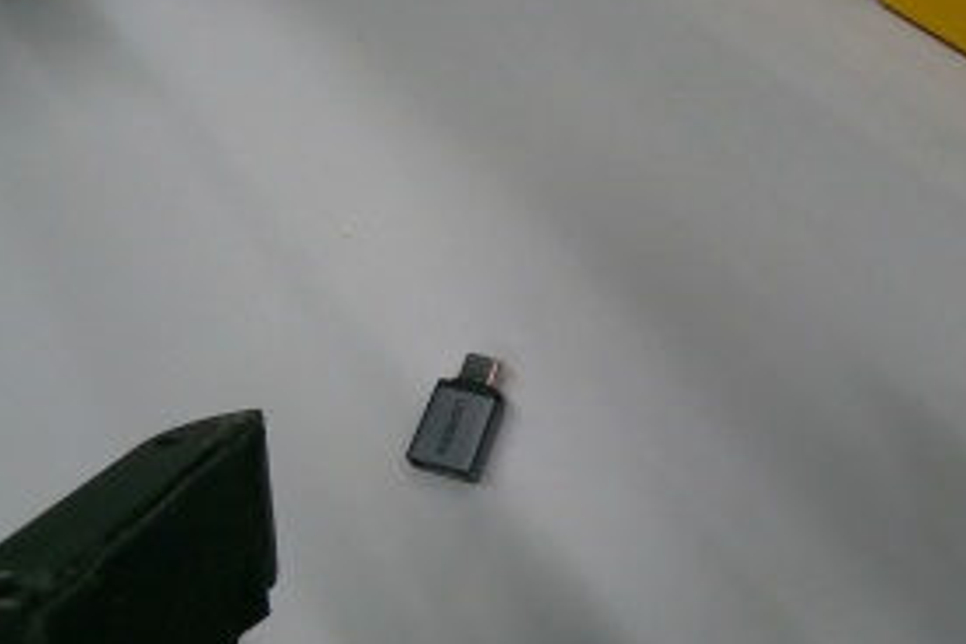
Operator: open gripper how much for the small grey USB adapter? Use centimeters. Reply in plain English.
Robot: 1.5 cm wide.
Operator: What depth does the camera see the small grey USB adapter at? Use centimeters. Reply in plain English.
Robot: Around 15.2 cm.
